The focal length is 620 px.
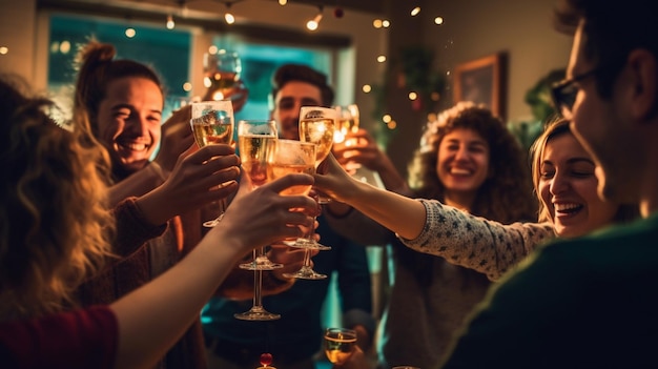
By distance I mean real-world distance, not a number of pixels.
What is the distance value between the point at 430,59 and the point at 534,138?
3.99ft

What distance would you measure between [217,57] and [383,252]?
6.30 ft

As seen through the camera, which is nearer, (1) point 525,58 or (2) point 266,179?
(2) point 266,179

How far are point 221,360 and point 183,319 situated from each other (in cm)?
141

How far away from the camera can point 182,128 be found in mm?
1665

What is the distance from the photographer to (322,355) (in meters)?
2.51

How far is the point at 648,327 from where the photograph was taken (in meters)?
0.77

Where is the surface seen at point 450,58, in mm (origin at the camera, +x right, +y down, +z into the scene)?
(441, -458, 2254)

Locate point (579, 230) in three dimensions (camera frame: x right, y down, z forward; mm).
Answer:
(668, 123, 1656)

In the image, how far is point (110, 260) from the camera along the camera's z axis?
1.44 m

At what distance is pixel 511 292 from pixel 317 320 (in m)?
1.80

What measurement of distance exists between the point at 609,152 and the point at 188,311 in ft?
2.24

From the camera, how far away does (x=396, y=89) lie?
14.4 feet

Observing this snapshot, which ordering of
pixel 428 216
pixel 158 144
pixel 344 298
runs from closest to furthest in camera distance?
1. pixel 428 216
2. pixel 158 144
3. pixel 344 298

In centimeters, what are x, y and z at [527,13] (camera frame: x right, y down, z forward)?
(118, -102, 371)

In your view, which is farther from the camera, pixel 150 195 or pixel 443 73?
pixel 443 73

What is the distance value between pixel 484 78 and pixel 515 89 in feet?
0.87

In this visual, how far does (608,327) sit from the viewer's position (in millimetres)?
781

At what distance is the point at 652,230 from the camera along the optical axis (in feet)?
2.63

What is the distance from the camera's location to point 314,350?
2.52 meters

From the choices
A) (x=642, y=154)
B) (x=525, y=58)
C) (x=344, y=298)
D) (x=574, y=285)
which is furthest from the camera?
(x=525, y=58)

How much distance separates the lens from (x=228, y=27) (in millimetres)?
4199

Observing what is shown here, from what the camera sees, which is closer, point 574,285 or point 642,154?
point 574,285
